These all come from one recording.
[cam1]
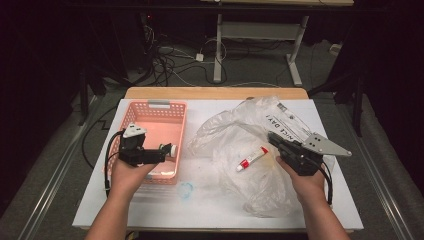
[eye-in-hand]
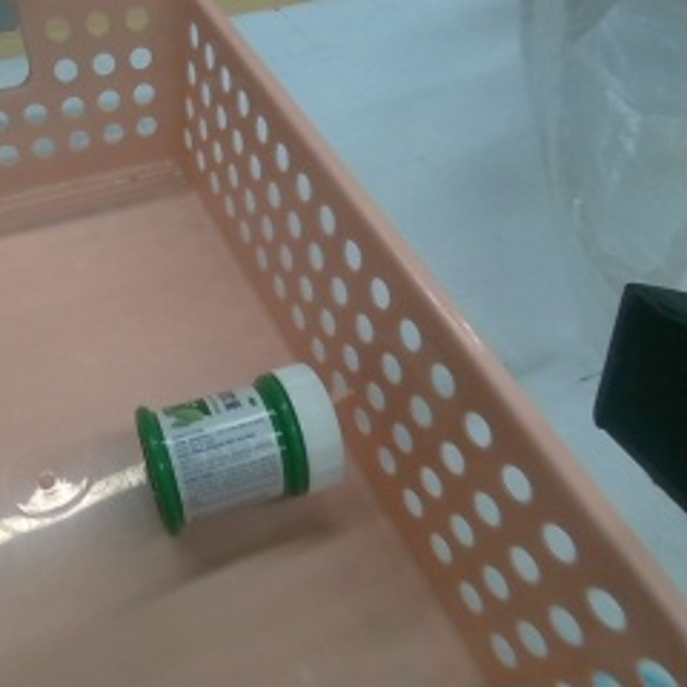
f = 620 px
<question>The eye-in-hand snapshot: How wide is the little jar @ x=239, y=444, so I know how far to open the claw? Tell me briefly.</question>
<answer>The little jar @ x=239, y=444 measures 1.3 in across.</answer>
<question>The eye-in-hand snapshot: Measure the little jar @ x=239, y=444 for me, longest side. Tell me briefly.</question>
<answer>At full length, the little jar @ x=239, y=444 measures close to 2.2 in.</answer>
